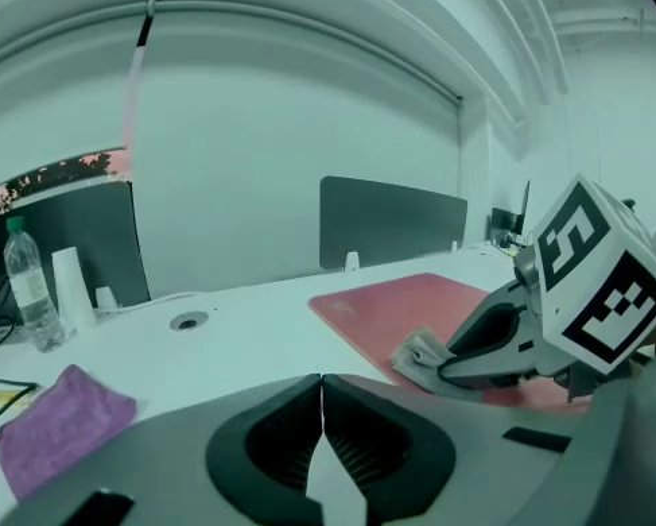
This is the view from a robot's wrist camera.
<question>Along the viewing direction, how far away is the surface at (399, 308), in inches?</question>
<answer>The surface at (399, 308) sits 14.0 in from the camera.</answer>
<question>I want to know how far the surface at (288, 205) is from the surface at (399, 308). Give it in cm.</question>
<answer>From the surface at (288, 205) to the surface at (399, 308) it is 53.9 cm.</answer>
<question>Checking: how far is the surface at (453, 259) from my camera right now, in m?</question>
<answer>From where the picture was taken, the surface at (453, 259) is about 0.746 m away.</answer>
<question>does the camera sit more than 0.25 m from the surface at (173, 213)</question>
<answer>yes</answer>
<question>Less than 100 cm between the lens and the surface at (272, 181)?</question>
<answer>yes</answer>
